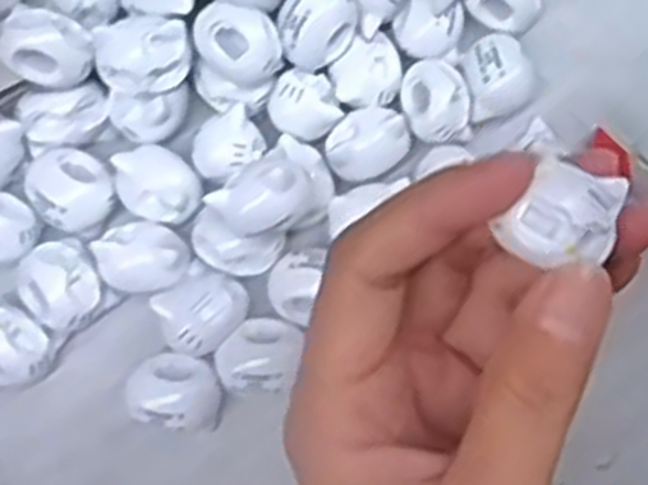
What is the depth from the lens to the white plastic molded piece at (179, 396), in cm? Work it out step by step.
Opposite edges: (124, 391), (222, 391)
Actual size across the view ≈ 2.7 cm
Apparent size = 222 - 124 = 98 px
Focal length ≈ 1030 px
Distance = focal length × actual size / apparent size = 1030 × 2.7 / 98 = 28.4 cm
